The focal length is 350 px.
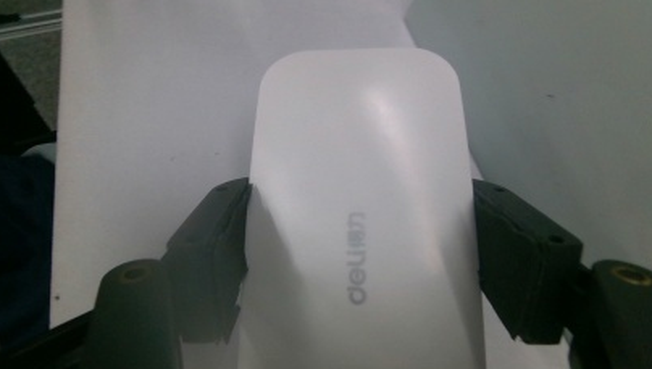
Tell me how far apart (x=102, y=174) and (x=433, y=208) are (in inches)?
5.41

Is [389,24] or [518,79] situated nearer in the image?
[518,79]

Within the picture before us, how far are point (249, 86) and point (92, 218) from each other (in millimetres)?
90

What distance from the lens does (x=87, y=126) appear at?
15.7 cm

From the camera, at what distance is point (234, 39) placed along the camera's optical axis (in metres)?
0.184

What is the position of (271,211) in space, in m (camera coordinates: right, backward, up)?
(-0.013, -0.083, -0.006)

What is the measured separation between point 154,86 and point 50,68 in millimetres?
1274

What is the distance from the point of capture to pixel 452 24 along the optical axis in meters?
0.168

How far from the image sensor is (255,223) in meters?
0.083

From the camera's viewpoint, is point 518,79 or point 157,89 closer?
point 518,79

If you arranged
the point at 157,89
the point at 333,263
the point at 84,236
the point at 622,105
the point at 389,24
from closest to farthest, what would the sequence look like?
1. the point at 333,263
2. the point at 622,105
3. the point at 84,236
4. the point at 157,89
5. the point at 389,24

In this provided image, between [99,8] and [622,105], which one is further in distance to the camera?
[99,8]

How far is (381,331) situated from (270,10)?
0.182 m

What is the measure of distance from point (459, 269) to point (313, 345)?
35 millimetres

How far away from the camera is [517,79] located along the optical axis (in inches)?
5.55

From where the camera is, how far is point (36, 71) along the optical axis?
1095 mm

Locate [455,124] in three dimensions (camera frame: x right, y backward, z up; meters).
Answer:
(0.033, -0.089, 0.015)

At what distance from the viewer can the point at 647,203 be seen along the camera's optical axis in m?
0.107

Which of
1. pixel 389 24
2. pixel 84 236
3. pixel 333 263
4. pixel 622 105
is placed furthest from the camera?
pixel 389 24

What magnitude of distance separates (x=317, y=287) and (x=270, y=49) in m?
0.145

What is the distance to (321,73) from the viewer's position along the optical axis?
98mm

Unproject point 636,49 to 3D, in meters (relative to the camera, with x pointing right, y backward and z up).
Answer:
(0.095, -0.107, 0.042)

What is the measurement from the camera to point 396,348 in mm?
71
